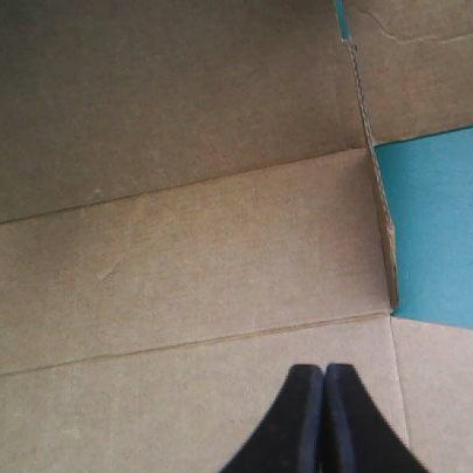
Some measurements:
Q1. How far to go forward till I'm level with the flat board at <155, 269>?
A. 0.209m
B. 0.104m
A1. A

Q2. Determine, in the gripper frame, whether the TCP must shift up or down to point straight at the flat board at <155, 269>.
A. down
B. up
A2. A

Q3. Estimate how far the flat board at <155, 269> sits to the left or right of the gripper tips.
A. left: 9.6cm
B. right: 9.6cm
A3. A

